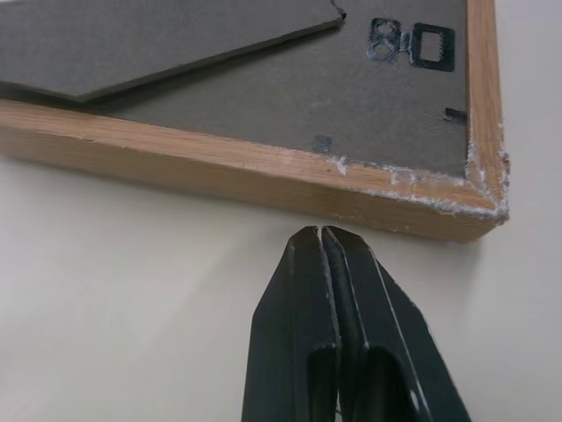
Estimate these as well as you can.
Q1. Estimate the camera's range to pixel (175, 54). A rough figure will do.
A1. 12 centimetres

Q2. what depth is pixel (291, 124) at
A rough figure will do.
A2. 11 centimetres

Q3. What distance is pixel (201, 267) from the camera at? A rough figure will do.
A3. 11 centimetres

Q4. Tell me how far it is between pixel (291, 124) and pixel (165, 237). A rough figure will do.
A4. 6 centimetres

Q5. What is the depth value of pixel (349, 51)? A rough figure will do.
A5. 13 centimetres

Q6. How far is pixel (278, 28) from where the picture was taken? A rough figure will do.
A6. 13 centimetres

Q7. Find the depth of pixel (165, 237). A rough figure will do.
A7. 12 centimetres

